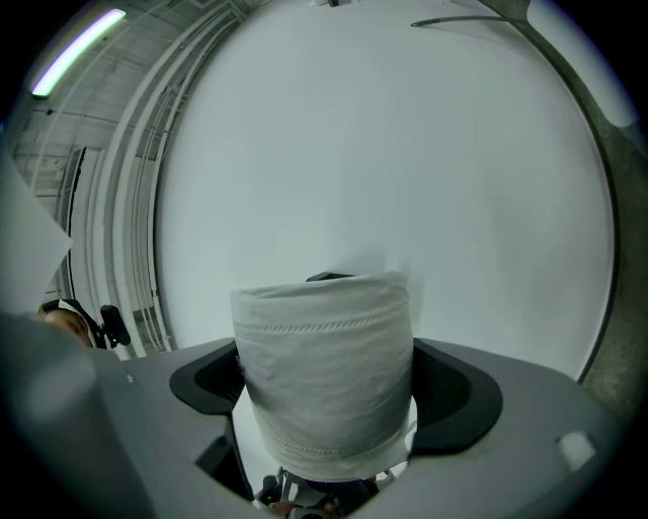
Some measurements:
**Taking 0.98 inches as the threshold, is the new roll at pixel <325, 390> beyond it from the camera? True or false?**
true

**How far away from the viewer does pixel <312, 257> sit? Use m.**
about 0.327 metres

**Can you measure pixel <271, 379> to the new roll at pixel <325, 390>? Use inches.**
about 0.9 inches

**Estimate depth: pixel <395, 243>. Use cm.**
about 27.8 centimetres

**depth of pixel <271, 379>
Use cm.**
about 5.3 centimetres

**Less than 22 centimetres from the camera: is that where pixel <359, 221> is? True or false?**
false

